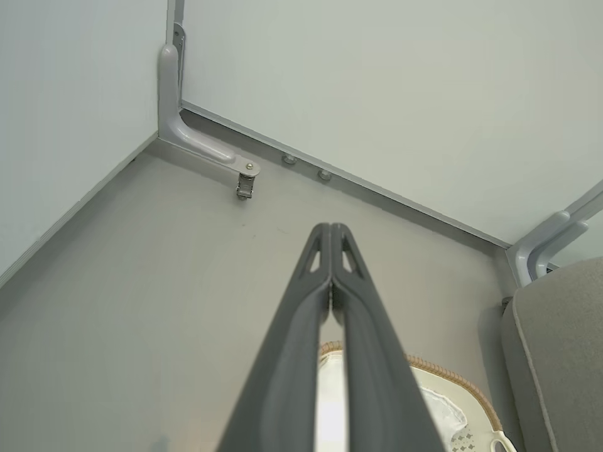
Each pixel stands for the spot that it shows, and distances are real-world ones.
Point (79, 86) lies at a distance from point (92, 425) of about 39.6 cm.
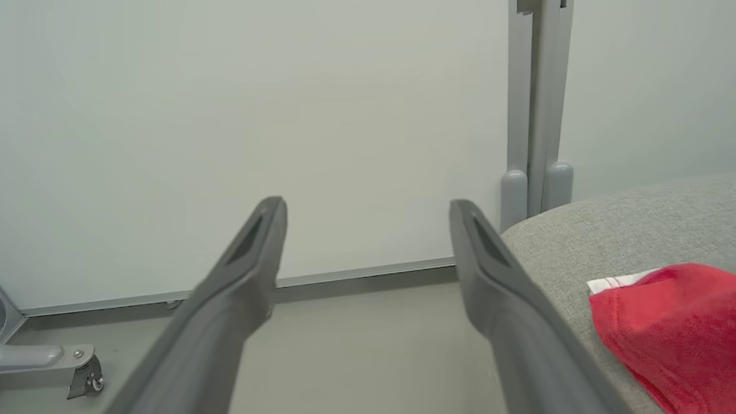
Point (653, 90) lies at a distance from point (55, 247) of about 96.0 cm.
